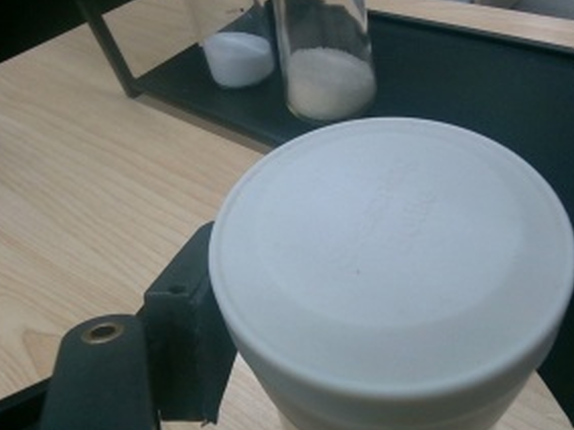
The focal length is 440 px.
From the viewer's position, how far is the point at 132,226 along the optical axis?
0.33m

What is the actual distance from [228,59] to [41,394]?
36.3cm

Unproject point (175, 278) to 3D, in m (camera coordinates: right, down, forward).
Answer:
(-0.019, 0.011, 0.079)

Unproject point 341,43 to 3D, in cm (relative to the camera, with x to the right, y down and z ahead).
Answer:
(4.1, -12.6, 32.2)

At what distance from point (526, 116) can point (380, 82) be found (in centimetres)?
13.3

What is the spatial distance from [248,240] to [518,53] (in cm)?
43.4

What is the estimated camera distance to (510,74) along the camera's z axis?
384 mm

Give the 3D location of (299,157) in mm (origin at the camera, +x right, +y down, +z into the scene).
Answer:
(3, -12, 91)

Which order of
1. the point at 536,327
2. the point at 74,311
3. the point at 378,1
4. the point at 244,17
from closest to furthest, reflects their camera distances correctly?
the point at 536,327, the point at 74,311, the point at 244,17, the point at 378,1

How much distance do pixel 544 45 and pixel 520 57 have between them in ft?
0.08

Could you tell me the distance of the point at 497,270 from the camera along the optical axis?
0.07m

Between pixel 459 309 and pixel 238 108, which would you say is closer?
pixel 459 309

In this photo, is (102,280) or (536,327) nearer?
(536,327)

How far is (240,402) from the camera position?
0.782 ft

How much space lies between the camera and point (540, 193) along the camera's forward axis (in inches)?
2.98

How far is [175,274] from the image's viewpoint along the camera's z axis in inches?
3.16

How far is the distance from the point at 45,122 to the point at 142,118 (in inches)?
4.17

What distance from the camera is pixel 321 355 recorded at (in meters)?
0.06

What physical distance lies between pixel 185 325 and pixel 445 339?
0.04 m

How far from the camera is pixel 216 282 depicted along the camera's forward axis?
74mm

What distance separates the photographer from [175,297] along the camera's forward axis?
7.4 centimetres

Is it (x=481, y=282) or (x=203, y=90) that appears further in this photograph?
(x=203, y=90)

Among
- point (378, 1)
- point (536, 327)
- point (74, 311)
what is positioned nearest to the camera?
point (536, 327)
